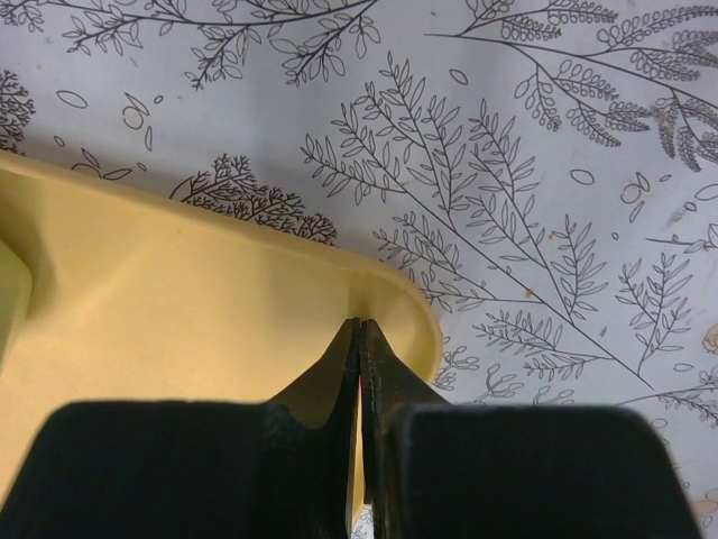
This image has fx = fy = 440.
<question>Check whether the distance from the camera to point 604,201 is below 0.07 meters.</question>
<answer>No</answer>
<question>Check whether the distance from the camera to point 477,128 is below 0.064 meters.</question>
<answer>No</answer>
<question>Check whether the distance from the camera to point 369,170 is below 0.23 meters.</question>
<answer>Yes</answer>
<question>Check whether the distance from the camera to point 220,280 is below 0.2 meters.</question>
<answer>Yes</answer>
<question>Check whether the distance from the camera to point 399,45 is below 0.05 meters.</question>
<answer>No</answer>
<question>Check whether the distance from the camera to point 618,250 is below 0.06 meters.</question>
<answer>No</answer>
